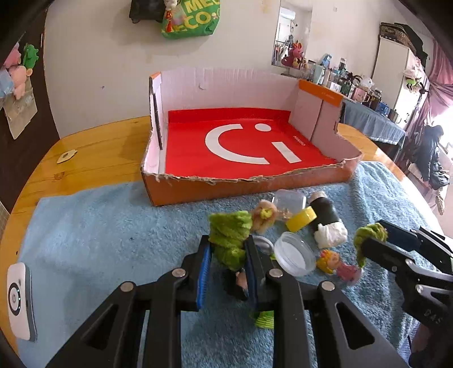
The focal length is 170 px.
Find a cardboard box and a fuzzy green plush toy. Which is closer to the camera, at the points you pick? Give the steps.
Cardboard box: at (186, 88), depth ≈ 25.8 cm
Fuzzy green plush toy: at (230, 229), depth ≈ 10.6 cm
Depths: 10.6 < 25.8
Answer: fuzzy green plush toy
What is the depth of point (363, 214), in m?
0.165
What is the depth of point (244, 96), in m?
0.294
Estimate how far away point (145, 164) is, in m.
0.141
